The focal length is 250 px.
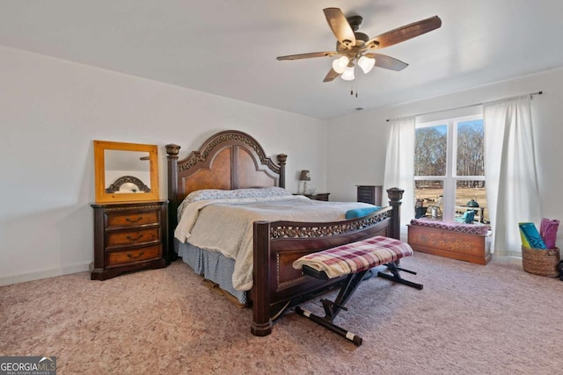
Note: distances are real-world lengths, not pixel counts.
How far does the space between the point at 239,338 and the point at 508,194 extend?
379cm

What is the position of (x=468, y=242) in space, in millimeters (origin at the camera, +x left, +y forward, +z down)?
(-2577, 3498, 764)

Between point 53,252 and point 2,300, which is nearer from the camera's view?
point 2,300

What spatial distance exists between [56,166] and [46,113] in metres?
0.59

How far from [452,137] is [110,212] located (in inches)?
195

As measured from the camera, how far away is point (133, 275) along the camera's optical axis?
298cm

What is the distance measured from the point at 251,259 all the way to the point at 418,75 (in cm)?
311

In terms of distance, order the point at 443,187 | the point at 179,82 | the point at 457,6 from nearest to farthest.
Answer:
the point at 457,6 → the point at 179,82 → the point at 443,187

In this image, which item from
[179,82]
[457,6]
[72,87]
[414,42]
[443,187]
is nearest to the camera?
[457,6]

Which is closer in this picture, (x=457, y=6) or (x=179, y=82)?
(x=457, y=6)

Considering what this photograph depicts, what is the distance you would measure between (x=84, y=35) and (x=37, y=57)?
2.94 feet

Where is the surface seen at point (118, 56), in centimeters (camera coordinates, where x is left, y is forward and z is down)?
(180, 280, -145)

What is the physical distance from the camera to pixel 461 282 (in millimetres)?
2773

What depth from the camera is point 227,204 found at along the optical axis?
3.07 m

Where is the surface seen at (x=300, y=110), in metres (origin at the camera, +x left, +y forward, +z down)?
(-0.37, 4.96, -1.51)

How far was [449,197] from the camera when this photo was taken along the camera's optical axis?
413 centimetres

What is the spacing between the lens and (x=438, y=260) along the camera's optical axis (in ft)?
11.7

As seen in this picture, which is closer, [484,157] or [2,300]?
[2,300]

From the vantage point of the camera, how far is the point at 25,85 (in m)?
2.73

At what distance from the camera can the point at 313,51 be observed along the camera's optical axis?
265 cm

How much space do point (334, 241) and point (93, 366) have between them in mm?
1874

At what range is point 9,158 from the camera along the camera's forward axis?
2.67 meters

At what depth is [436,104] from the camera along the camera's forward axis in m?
4.11
